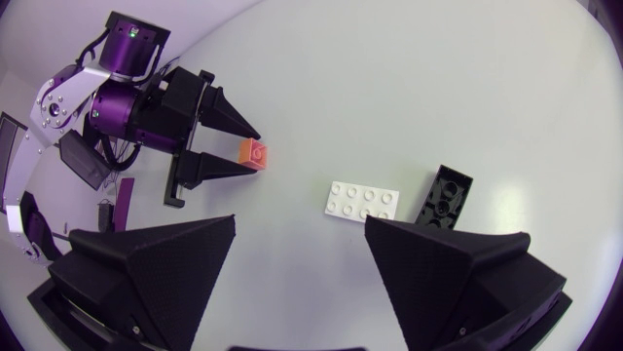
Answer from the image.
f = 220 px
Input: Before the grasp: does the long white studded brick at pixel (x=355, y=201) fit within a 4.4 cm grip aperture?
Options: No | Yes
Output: Yes
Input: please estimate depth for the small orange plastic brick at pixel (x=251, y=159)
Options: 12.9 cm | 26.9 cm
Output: 26.9 cm
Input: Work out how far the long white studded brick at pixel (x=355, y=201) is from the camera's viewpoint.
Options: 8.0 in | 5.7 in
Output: 8.0 in
